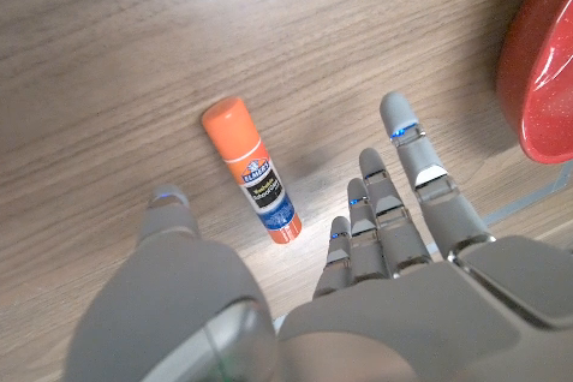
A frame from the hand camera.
What is the longest measurement of the glue stick near <252, 173>? No need to be exact.
about 106 mm
How wide is the glue stick near <252, 173>, for grasping purposes? No need to be exact.
about 26 mm
Say the depth of the glue stick near <252, 173>. No need to be exact.
about 168 mm
